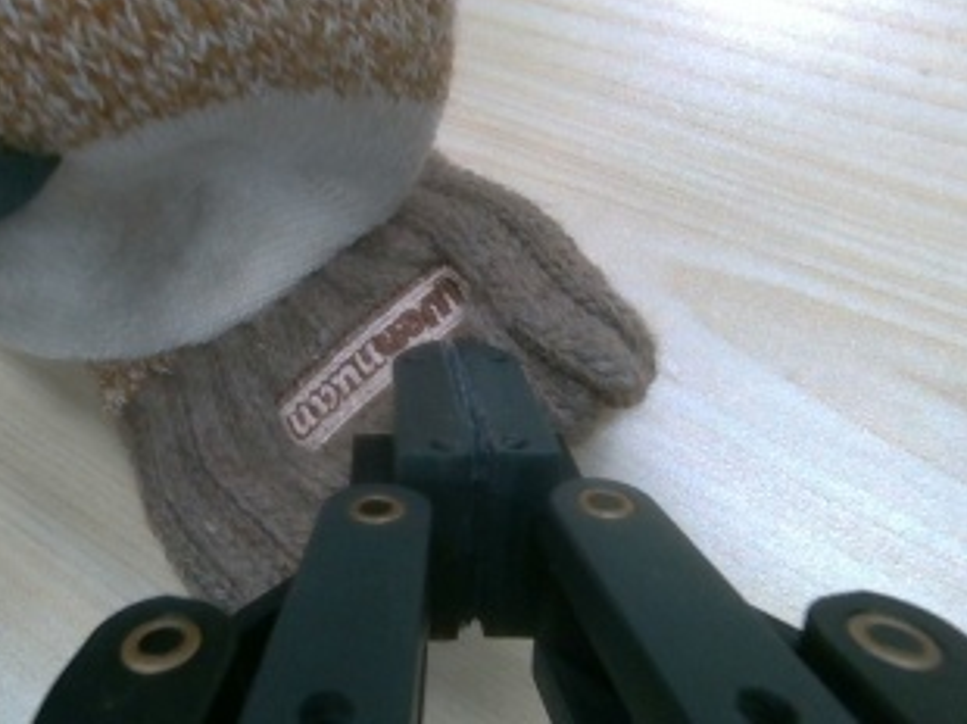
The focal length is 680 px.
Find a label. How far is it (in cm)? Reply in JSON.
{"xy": [375, 357], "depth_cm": 12.9}
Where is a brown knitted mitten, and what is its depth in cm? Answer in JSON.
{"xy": [241, 457], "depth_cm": 12.4}
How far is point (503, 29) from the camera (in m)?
0.17
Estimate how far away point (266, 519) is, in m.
0.11
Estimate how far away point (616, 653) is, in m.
0.05
